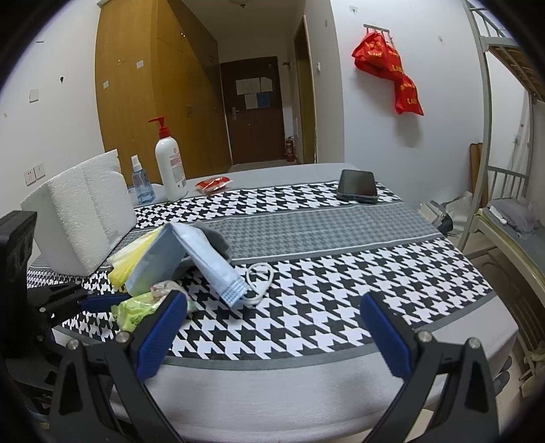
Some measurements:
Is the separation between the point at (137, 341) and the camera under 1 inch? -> no
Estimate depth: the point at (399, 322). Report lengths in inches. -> 2.9 inches
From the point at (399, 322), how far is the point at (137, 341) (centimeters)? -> 11.0 centimeters
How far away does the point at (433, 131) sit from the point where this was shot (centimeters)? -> 111.3 centimeters
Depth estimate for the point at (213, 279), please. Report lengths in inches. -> 6.2 inches
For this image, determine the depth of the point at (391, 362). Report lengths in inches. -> 2.6 inches
